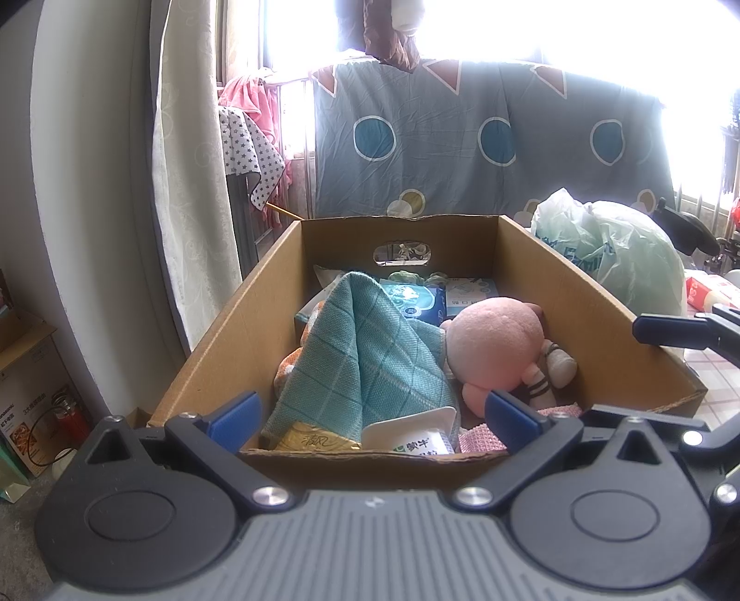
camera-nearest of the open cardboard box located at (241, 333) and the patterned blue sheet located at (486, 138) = the open cardboard box
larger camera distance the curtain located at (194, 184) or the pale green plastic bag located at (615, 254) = the curtain
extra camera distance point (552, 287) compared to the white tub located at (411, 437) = 8.4 cm
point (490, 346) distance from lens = 25.5 cm
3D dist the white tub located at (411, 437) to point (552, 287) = 18.8 cm
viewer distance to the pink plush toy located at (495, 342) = 25.4 cm
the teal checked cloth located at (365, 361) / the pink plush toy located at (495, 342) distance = 10.1 cm
